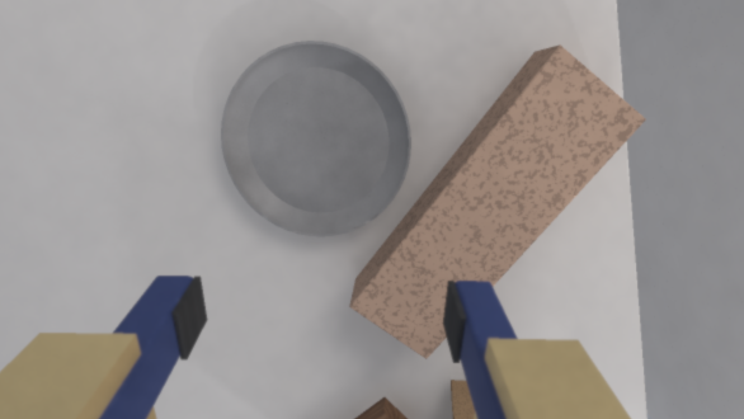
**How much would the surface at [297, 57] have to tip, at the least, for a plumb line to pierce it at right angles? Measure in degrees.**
38

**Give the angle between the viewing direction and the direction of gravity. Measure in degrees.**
14

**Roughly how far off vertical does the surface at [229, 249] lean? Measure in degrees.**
90

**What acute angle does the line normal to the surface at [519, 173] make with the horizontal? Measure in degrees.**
90

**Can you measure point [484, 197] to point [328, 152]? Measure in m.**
0.12

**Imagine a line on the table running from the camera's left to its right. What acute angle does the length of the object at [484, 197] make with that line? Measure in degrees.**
54

